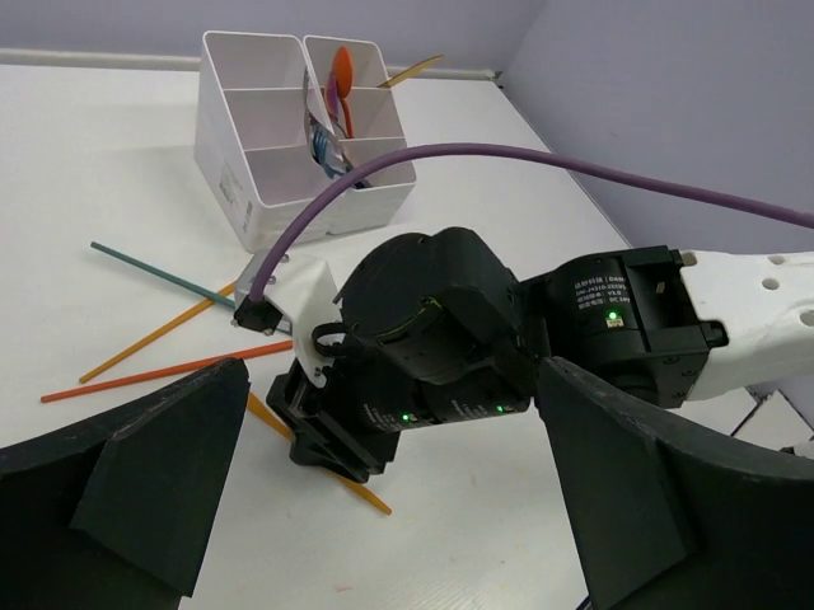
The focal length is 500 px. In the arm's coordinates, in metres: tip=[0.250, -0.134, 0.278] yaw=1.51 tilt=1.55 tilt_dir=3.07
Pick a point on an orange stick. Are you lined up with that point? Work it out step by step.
Orange stick: pixel (64, 394)
Going straight down, the gripper lands at: (247, 552)
Offset right in the picture ≈ -0.146 m
Offset up in the picture ≈ 0.088 m
Picture right, in the arm's axes = (cos(yaw), sin(yaw)) = (cos(1.51), sin(1.51)) = (0.061, 0.998)
Picture up, in the arm's axes = (-sin(yaw), cos(yaw)) = (-0.998, 0.061)
Move = offset right × picture right + offset up × picture up = -0.146 × (0.061, 0.998) + 0.088 × (-0.998, 0.061) = (-0.097, -0.140) m
Target = tip + move = (0.250, -0.134) + (-0.097, -0.140) = (0.153, -0.274) m
Distance to move = √((-0.097)² + (-0.140)²) = 0.170 m
Lined up (within 0.02 m)? 0.170 ≥ 0.02, so no
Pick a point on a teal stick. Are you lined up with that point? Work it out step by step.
Teal stick: pixel (157, 272)
Going straight down, the gripper lands at: (247, 552)
Offset right in the picture ≈ -0.119 m
Offset up in the picture ≈ 0.207 m
Picture right, in the arm's axes = (cos(yaw), sin(yaw)) = (cos(1.51), sin(1.51)) = (0.061, 0.998)
Picture up, in the arm's axes = (-sin(yaw), cos(yaw)) = (-0.998, 0.061)
Move = offset right × picture right + offset up × picture up = -0.119 × (0.061, 0.998) + 0.207 × (-0.998, 0.061) = (-0.214, -0.106) m
Target = tip + move = (0.250, -0.134) + (-0.214, -0.106) = (0.036, -0.240) m
Distance to move = √((-0.214)² + (-0.106)²) = 0.239 m
Lined up (within 0.02 m)? 0.239 ≥ 0.02, so no
